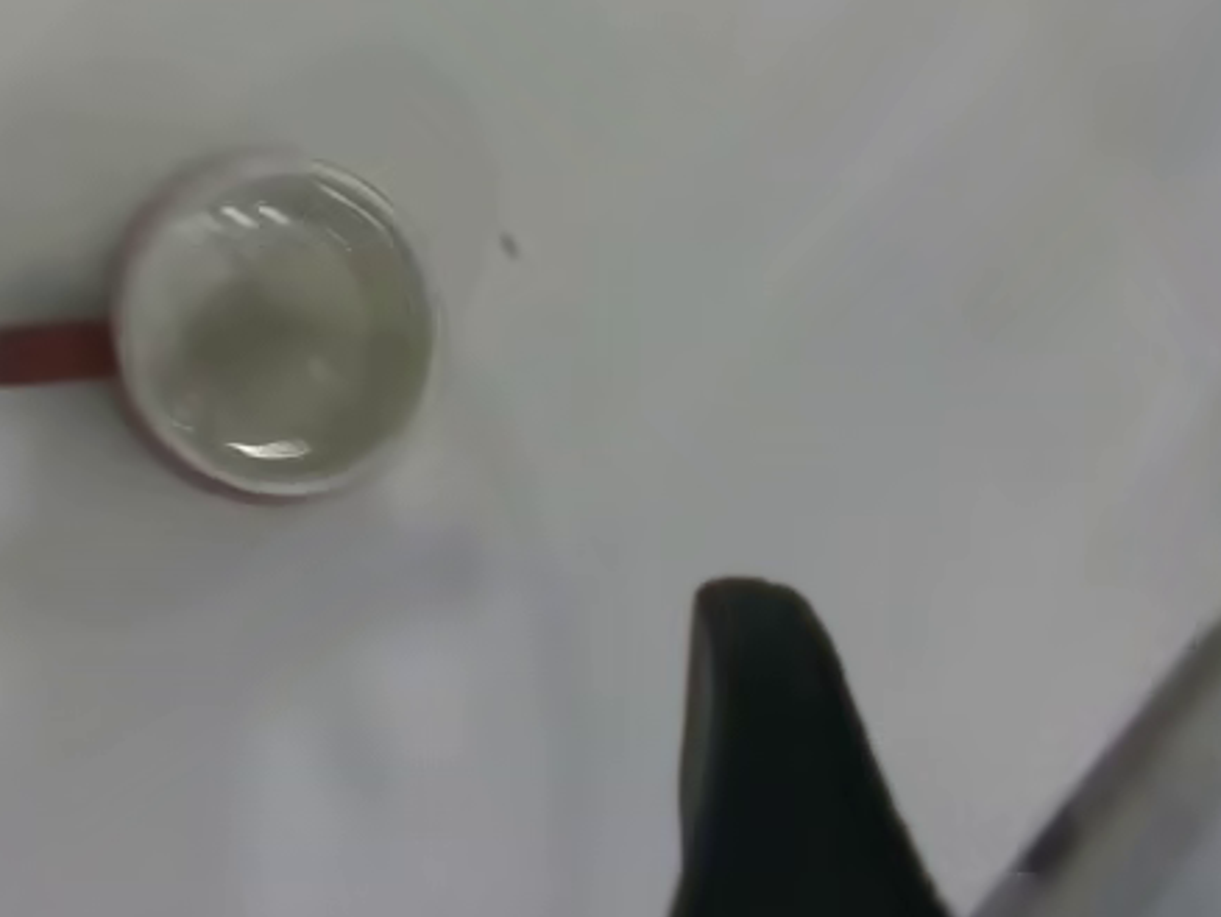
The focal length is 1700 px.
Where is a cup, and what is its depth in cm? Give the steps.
Location: (266, 335)
Edges: (161, 452), (298, 156)
Size in the image = √((298 - 161)² + (452 - 156)²) = 326 px
Real size ≈ 9.4 cm
Distance from the camera = focal length · real size / size in the image = 1700 · 9.4 / 326 = 49.0 cm
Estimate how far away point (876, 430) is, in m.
0.548
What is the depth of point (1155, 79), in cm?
57.1
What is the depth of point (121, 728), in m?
0.502
